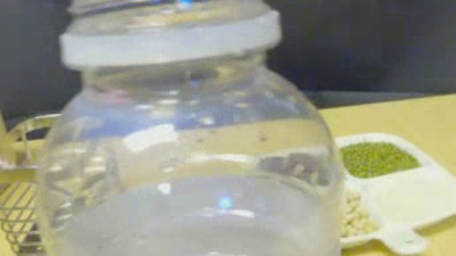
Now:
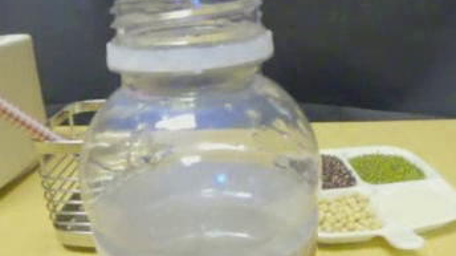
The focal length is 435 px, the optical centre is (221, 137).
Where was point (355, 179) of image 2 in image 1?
[344, 174]
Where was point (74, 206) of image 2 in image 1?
[35, 237]
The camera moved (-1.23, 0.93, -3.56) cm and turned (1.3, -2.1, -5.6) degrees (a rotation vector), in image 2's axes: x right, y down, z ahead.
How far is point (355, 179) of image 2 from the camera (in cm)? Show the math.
Match in image 1: (344, 174)
Lens distortion: too large to triangulate
Depth by eye ≈ 36.9 cm
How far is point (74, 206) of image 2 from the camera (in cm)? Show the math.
Match in image 1: (35, 237)
Lens distortion: too large to triangulate
Depth by eye ≈ 31.1 cm
